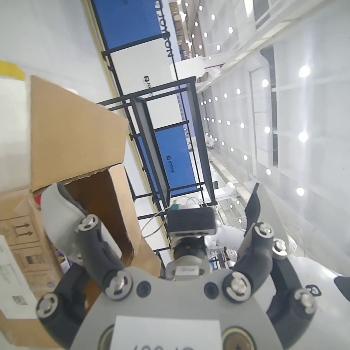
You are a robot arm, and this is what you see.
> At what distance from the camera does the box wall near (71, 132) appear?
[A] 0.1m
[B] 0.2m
[B]
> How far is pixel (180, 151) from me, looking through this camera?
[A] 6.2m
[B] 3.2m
[B]
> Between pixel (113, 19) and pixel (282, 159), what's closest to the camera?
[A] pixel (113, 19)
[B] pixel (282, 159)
[A]
